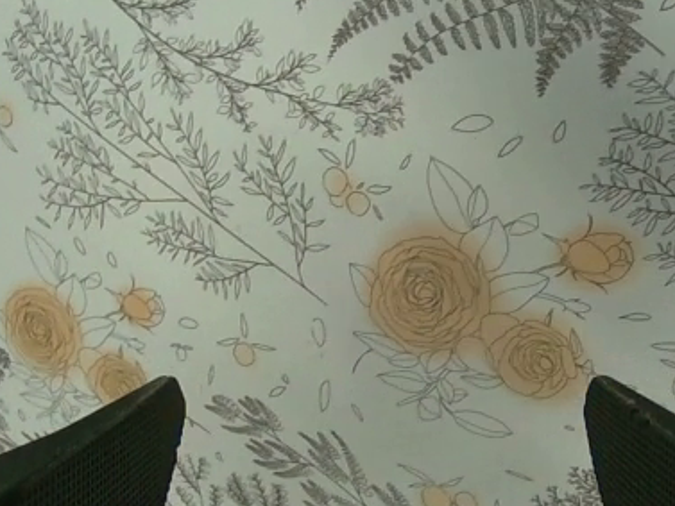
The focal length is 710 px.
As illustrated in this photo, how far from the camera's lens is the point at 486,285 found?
225mm

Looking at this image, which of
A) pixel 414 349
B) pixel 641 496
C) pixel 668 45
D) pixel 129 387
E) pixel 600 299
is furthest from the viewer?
pixel 129 387

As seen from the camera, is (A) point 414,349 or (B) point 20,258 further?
(B) point 20,258

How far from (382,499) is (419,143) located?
0.13 meters

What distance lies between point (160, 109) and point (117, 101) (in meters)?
0.02

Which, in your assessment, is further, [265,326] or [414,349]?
[265,326]

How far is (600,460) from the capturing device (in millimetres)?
133

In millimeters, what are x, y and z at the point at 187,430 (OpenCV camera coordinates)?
(-61, 72, 287)

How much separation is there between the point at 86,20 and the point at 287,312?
125 mm

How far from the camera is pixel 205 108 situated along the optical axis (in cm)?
25.0

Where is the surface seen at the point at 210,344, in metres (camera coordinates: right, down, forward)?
(-0.048, 0.035, 0.272)

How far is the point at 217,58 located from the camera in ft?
0.80

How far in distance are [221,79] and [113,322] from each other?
0.11 metres

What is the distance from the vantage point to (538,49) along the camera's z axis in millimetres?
203

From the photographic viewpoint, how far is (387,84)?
223mm

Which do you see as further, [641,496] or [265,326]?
[265,326]

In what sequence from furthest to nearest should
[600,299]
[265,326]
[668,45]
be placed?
[265,326] → [600,299] → [668,45]

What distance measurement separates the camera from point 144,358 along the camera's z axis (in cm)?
28.7

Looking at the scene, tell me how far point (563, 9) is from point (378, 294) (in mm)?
105

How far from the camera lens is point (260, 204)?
0.821 feet

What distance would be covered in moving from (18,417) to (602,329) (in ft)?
0.84

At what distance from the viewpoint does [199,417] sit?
28.3 cm

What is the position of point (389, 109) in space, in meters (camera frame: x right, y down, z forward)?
(0.017, -0.045, 0.224)
